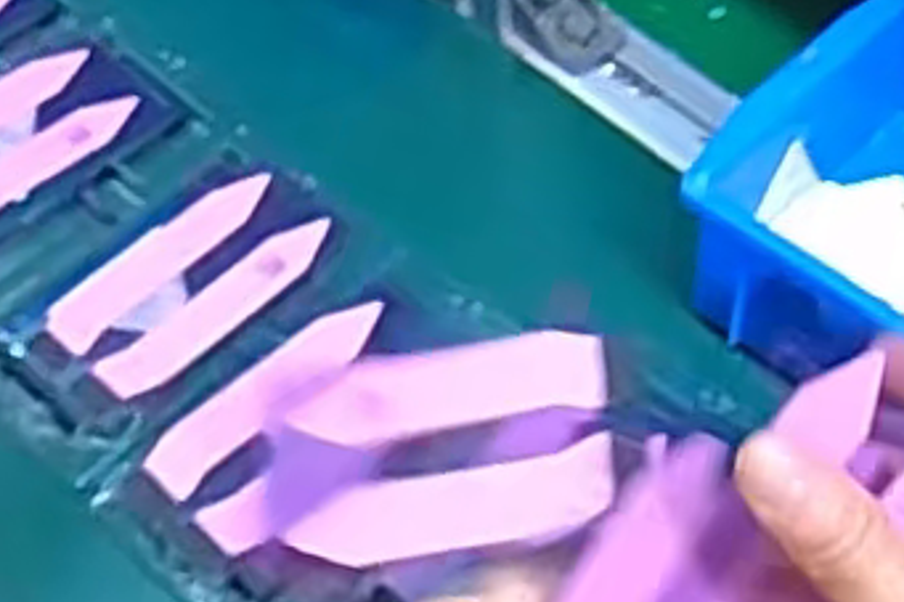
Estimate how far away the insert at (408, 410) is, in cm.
39.9
